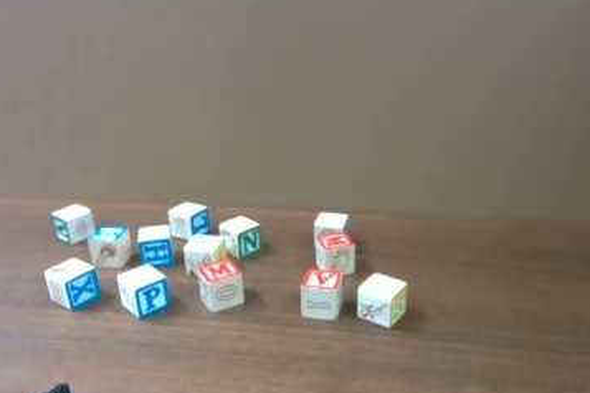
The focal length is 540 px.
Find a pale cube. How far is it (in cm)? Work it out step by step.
Position in the image: (323, 281)
Edges: (322, 269), (322, 319)
Size in the image = 319 - 269 = 50 px
Physical size: about 4.1 cm
Depth = focal length * physical size / size in the image = 540 * 4.1 / 50 = 44.3 cm
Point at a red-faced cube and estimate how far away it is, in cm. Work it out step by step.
Position in the image: (218, 274)
Edges: (218, 262), (224, 309)
Size in the image = sqrt((224 - 218)^2 + (309 - 262)^2) = 47 px
Physical size: about 4.0 cm
Depth = focal length * physical size / size in the image = 540 * 4.0 / 47 = 46.0 cm
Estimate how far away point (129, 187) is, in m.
0.660
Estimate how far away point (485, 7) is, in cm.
52.3
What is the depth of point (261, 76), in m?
0.579
